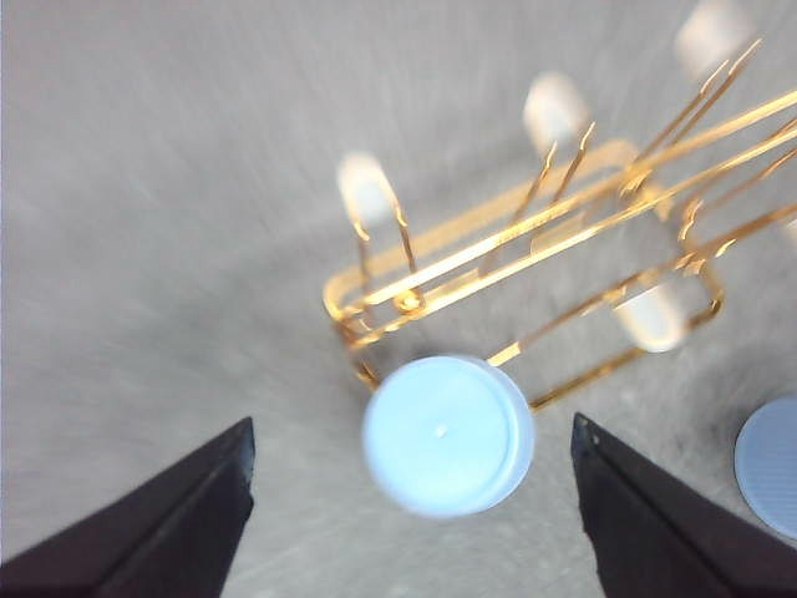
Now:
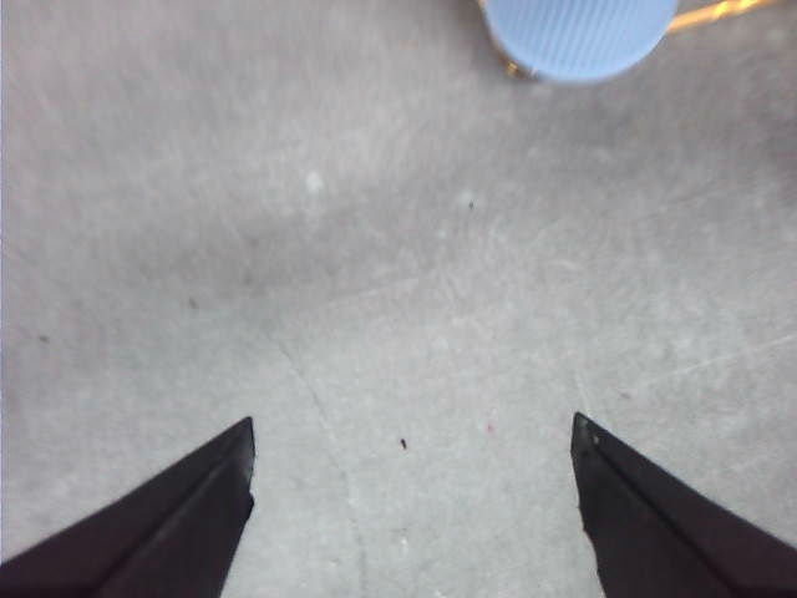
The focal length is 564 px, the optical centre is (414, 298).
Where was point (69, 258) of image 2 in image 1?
out of view
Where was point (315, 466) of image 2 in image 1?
out of view
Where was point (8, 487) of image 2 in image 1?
out of view
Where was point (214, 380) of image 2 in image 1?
out of view
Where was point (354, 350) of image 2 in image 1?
out of view
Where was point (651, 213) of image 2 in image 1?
[554, 576]
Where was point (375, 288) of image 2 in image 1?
out of view
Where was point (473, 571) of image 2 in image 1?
out of view
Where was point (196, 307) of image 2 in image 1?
out of view
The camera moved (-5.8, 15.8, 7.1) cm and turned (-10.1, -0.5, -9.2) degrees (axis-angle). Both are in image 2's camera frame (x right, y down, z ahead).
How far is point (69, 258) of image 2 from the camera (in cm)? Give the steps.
Same point in image 1: out of view, so can't triangulate
Estimated depth ≈ 27.9 cm
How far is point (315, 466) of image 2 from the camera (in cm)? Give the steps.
Same point in image 1: out of view, so can't triangulate
Estimated depth ≈ 27.8 cm
